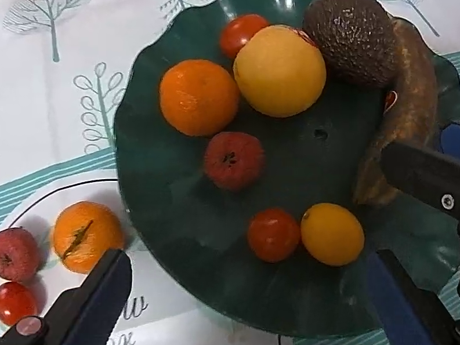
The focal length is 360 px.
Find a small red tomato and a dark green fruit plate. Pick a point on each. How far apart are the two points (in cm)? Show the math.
Small red tomato: at (274, 235), depth ≈ 17.5 cm
Dark green fruit plate: at (193, 224), depth ≈ 18.8 cm
Difference across the image ≈ 4.2 cm
Depth difference = 18.8 - 17.5 = 1.3 cm
Total distance = sqrt(difference across the image^2 + depth difference^2) = sqrt(4.2^2 + 1.3^2) = 4.4 cm
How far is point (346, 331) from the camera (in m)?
0.157
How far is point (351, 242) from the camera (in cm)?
17.3
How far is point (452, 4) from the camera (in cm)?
30.3
